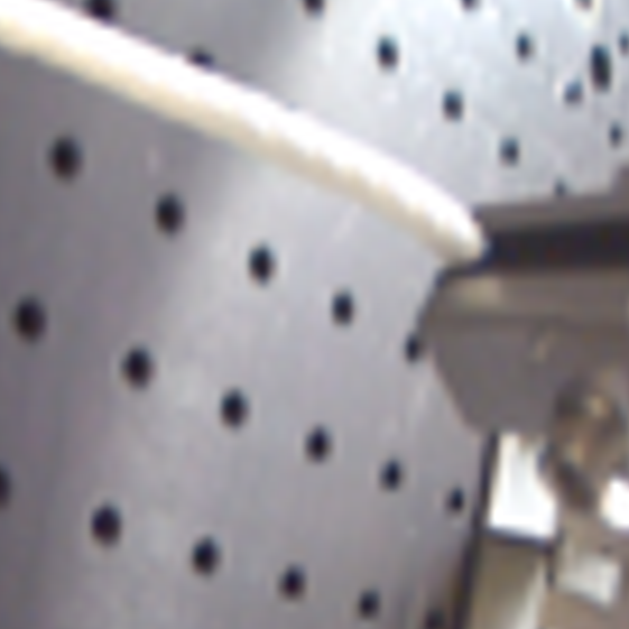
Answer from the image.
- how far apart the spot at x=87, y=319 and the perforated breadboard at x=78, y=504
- About 2.8cm.
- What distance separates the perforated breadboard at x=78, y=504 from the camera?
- About 18.6cm.
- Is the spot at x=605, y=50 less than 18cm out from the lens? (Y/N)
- N.
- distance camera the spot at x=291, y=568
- About 22.6cm.
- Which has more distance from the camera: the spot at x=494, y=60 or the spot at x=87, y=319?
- The spot at x=494, y=60.
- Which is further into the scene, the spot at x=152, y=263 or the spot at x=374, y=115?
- The spot at x=374, y=115.
